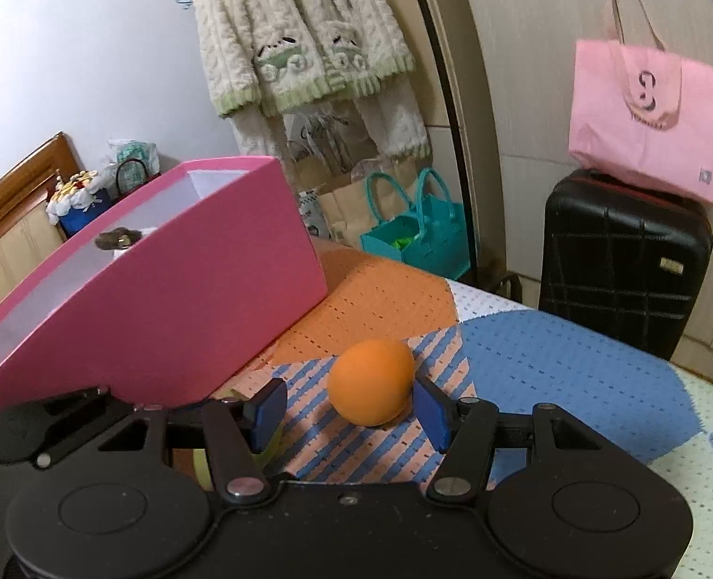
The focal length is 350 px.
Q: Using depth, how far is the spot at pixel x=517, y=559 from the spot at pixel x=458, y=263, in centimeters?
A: 97.3 cm
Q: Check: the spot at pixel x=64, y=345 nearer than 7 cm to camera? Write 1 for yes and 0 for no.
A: 0
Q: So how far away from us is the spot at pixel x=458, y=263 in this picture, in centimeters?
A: 96.4 cm
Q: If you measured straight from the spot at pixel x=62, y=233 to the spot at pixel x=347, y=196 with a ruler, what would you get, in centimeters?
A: 102.2 cm
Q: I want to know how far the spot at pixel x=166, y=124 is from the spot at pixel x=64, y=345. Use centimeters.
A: 135.3 cm
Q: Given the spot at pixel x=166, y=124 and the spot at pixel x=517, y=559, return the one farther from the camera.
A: the spot at pixel x=166, y=124
